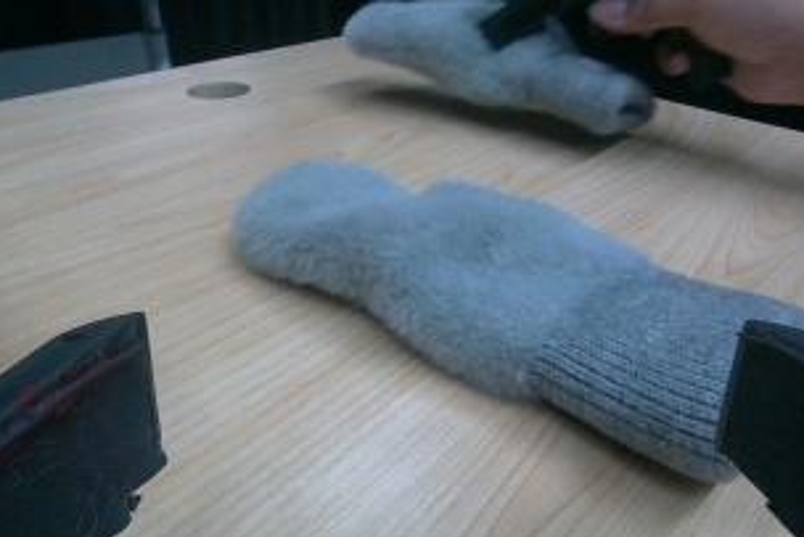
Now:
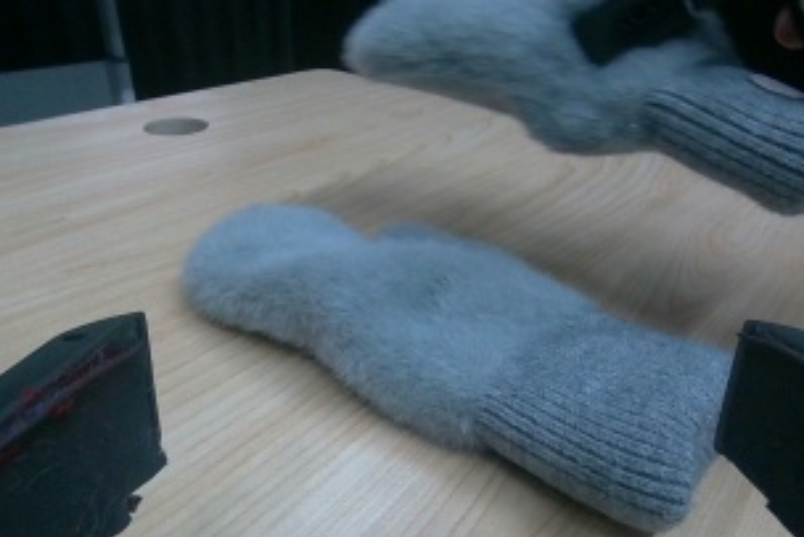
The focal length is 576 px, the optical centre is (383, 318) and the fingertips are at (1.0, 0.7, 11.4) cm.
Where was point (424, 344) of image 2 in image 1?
[478, 295]
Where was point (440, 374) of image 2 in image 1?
[495, 324]
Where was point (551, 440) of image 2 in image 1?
[611, 389]
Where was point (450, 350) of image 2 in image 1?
[505, 301]
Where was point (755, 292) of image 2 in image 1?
out of view
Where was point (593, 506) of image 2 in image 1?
[652, 456]
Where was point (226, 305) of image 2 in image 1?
[277, 257]
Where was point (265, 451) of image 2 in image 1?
[319, 398]
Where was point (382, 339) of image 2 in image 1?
[436, 290]
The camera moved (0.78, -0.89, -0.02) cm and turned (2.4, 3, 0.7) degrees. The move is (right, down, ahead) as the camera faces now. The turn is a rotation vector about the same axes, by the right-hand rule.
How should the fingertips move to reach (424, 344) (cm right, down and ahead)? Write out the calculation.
Same point in image 1: (478, 295)
Lens distortion: small
Without the rotation = (478, 295) rotated by (-2.4, -3, -0.7) degrees = (447, 318)
Disparity in y = 318 - 344 = -26 px
Pixels from centre = 318 - 318 = 0 px
Depth = (focal length * move down - pixels from centre * move ahead) / disparity = (576 * (-0.89) - 0 * (-0.02)) / (-26) = (-512.64 - 0) / (-26) = -512.64 / (-26) = 19.7 cm
Right of the camera = (x - centre x) * depth / focal length = (424 - 383) * 19.7 / 576 = 1.4 cm
Down from the camera = (y - centre y) * depth / focal length = (344 - 318) * 19.7 / 576 = 0.9 cm
From the fingertips = (right, down, depth) - fingertips = (1.4, 0.9, 19.7) - (1.0, 0.7, 11.4) = (0.4, 0.2, 8.3) cm
Would closing now pinch that exact spot? no
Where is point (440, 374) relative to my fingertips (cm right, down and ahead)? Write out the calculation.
Same point in image 1: (495, 324)
Lens distortion: small
Without the rotation = (495, 324) rotated by (-2.4, -3, -0.7) degrees = (464, 347)
Disparity in y = 347 - 374 = -27 px
Pixels from centre = 347 - 318 = 29 px
Depth = (focal length * move down - pixels from centre * move ahead) / disparity = (576 * (-0.89) - 29 * (-0.02)) / (-27) = (-512.64 - (-0.58)) / (-27) = -512.06 / (-27) = 19.0 cm
Right of the camera = (x - centre x) * depth / focal length = (440 - 383) * 19.0 / 576 = 1.9 cm
Down from the camera = (y - centre y) * depth / focal length = (374 - 318) * 19.0 / 576 = 1.8 cm
From the fingertips = (right, down, depth) - fingertips = (1.9, 1.8, 19.0) - (1.0, 0.7, 11.4) = (0.9, 1.1, 7.6) cm
Would closing now pinch that exact spot? no
